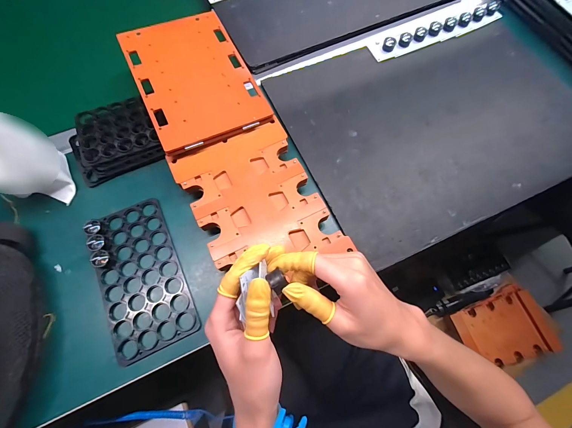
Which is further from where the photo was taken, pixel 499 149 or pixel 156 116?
pixel 499 149

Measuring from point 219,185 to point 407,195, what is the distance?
0.272m

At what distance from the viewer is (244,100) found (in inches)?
15.38

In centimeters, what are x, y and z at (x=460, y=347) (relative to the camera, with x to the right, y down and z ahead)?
(19.8, 15.1, 30.3)

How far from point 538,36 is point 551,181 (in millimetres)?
307

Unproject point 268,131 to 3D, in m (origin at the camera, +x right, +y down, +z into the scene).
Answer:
(-0.025, -0.121, 0.390)

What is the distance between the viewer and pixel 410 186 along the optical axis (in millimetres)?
398

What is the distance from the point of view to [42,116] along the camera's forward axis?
0.809 meters

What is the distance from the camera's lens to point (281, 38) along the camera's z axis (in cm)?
48.7

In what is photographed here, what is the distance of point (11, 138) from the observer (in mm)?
331

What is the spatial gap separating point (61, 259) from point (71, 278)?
3.0 cm

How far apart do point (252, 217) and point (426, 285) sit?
0.734 meters

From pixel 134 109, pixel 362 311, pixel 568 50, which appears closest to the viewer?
pixel 362 311

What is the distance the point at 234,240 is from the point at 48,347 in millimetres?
249

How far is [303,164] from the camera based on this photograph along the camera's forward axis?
40.7 cm

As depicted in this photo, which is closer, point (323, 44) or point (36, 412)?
point (36, 412)

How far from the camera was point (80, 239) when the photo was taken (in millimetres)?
373

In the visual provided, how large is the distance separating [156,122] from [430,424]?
603mm

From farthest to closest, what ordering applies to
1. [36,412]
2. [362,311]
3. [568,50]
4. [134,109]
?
1. [568,50]
2. [134,109]
3. [36,412]
4. [362,311]

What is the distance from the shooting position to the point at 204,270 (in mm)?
359

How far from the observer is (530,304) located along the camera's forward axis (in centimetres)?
77.4

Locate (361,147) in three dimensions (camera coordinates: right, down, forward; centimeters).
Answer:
(11.8, -10.4, 42.0)

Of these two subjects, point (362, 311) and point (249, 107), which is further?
point (249, 107)
